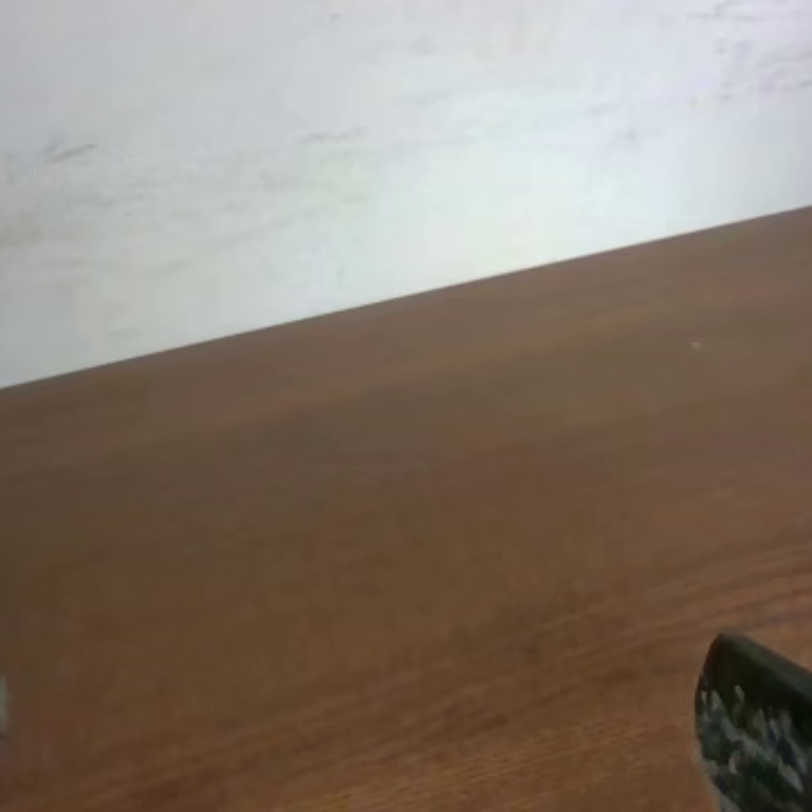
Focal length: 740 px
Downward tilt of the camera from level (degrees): 31
